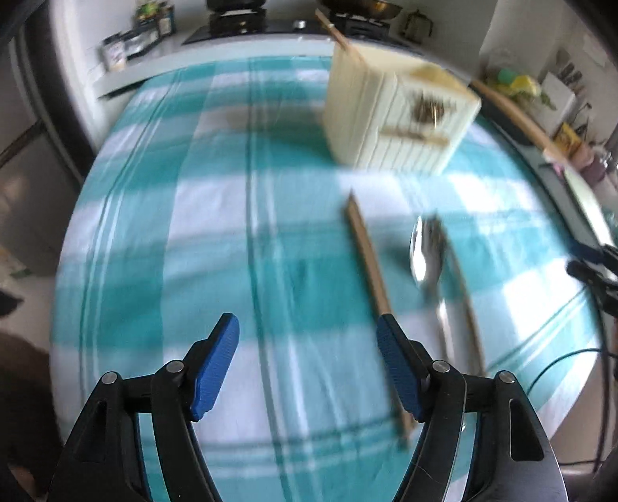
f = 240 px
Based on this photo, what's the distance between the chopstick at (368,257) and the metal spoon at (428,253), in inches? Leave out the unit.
2.3

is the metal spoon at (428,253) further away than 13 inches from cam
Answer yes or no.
no

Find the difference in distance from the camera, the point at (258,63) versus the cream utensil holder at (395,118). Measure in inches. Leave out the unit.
8.8

